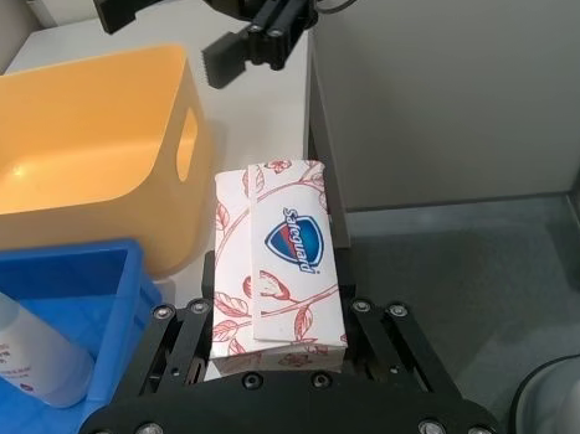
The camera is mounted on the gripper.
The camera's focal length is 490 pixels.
Q: Depth-wise, which is further back, the surface at (435, 265) or the surface at (54, 1)?
A: surface at (435, 265)
Q: Can you tell how far the surface at (399, 261) is from the camera? Use inches. No need to be exact.
A: 50
Q: How far is the surface at (181, 144) from me, looking through this camera? Use inches. No need to be exact.
A: 19
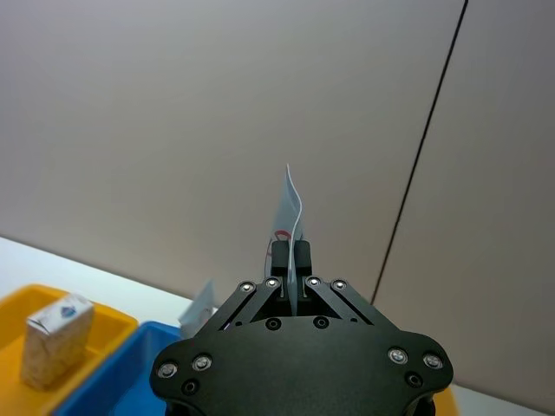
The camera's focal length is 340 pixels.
Q: Depth-wise, which is further back, the surface at (422, 361) or the surface at (310, 164)?
A: surface at (310, 164)
Q: Can you tell how far the surface at (519, 230) is from the camera? Use inches. No need to be exact.
A: 17
Q: How far is the surface at (23, 136) from me, looking through this camera? Use inches. No need to be exact.
A: 23
